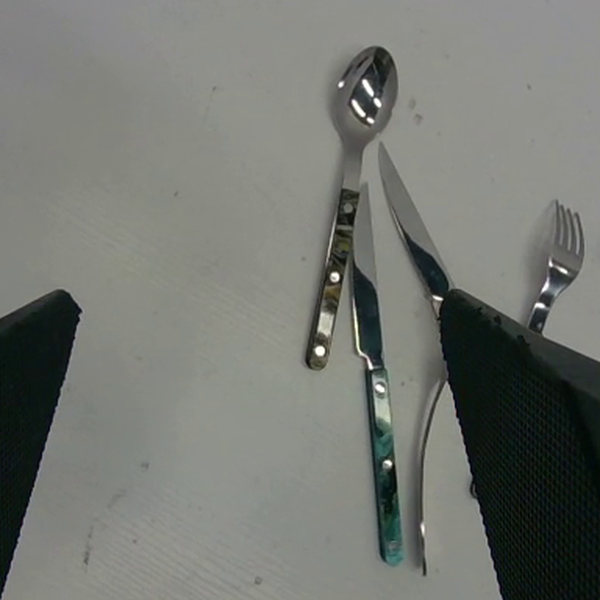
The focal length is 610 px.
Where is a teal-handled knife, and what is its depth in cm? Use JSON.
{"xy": [361, 277], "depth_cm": 39.2}
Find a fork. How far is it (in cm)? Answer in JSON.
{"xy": [566, 255], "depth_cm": 41.3}
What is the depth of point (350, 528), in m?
0.362
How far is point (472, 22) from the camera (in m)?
0.454
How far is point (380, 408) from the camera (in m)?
0.376
